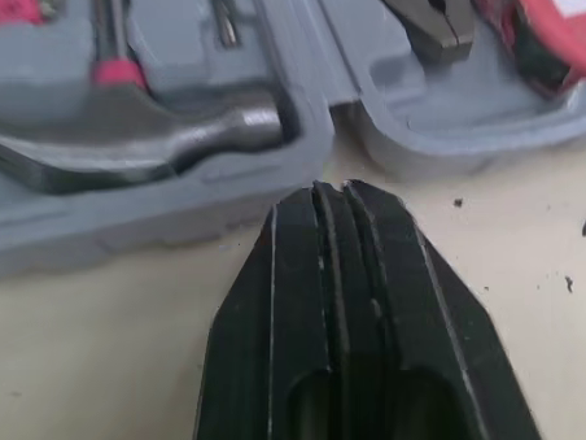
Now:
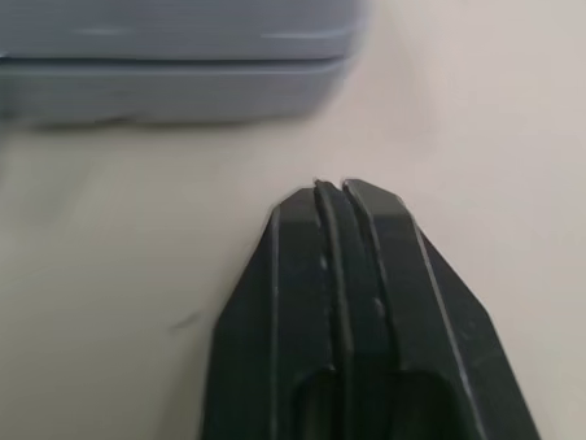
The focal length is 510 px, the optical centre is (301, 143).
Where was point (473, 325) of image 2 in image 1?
on the gripper
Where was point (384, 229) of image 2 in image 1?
on the gripper
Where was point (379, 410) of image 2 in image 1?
on the gripper
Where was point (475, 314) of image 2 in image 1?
on the gripper
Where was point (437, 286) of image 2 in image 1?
on the gripper
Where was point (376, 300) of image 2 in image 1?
on the gripper
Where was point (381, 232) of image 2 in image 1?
on the gripper
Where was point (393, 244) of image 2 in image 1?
on the gripper
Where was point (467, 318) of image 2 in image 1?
on the gripper
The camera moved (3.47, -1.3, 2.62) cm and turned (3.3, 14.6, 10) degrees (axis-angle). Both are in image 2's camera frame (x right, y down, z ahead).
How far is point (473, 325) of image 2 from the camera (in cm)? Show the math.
Match in image 1: it moves with the camera, so can't triangulate
Estimated depth ≈ 6.1 cm
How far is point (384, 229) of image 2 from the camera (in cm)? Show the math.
Match in image 1: it moves with the camera, so can't triangulate
Estimated depth ≈ 7.1 cm
